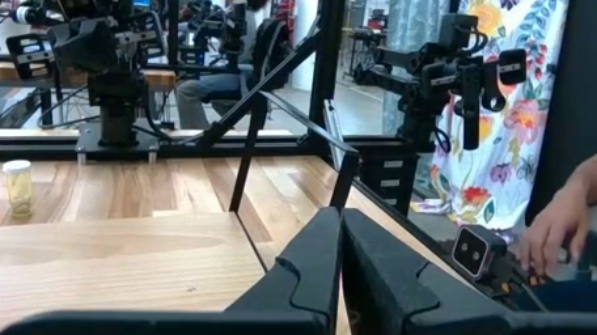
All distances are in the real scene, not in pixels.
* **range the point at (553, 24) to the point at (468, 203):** 1.2 m
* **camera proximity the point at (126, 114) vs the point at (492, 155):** The point at (126, 114)
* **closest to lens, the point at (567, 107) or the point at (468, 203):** The point at (567, 107)
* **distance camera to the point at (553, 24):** 2.1 m
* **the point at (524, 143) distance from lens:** 2.3 m
